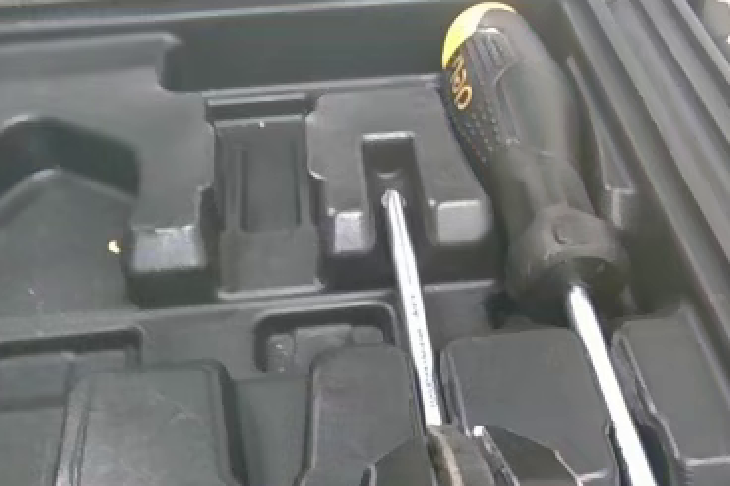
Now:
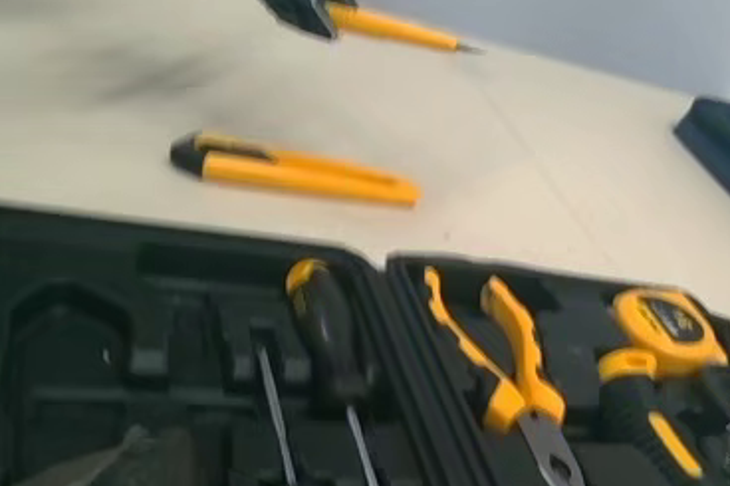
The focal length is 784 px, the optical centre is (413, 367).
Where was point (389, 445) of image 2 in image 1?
[668, 362]
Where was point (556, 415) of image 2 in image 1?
out of view
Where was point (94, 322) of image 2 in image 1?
[98, 185]
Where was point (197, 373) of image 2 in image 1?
[280, 255]
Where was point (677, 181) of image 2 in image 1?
out of view
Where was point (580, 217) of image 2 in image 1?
out of view
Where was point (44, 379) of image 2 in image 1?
out of view
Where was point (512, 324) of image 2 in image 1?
out of view
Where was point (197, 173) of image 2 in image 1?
out of view
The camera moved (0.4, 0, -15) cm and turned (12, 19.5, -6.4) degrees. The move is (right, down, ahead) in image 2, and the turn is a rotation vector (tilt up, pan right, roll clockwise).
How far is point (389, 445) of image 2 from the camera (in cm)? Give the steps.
Same point in image 1: (668, 362)
Lens distortion: small
Without the rotation = (668, 362) rotated by (-12, -19.5, 6.4) degrees = (385, 539)
Disparity in y = 539 - 445 = 94 px
Pixels from centre = 539 - 367 = 172 px
Depth = (focal length × move down - pixels from centre × move ahead) / disparity = (784 × 0 - 172 × (-15)) / 94 = (0 - (-2580)) / 94 = 2580 / 94 = 27.4 cm
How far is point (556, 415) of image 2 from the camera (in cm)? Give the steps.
Same point in image 1: out of view, so can't triangulate
Estimated depth ≈ 30.5 cm
